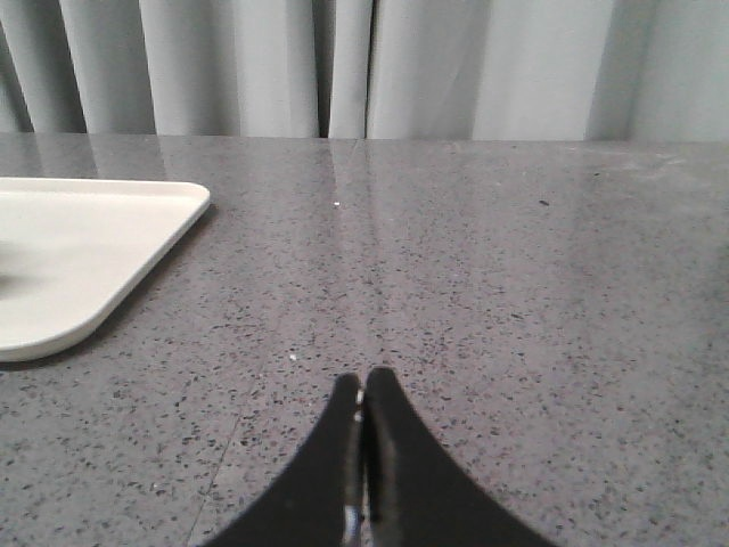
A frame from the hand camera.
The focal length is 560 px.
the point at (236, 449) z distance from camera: 213 mm
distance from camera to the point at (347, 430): 89 mm
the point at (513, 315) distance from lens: 297 mm
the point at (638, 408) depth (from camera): 232 mm
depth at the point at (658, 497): 193 mm
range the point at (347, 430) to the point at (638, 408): 188 mm
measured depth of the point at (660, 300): 309 mm
